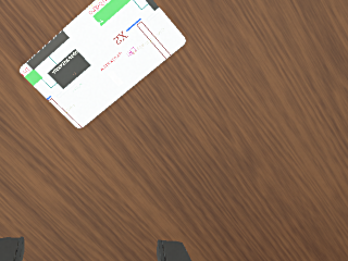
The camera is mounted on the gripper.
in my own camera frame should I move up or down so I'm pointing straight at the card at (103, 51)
Up.
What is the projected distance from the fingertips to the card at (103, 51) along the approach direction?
15.5 cm.
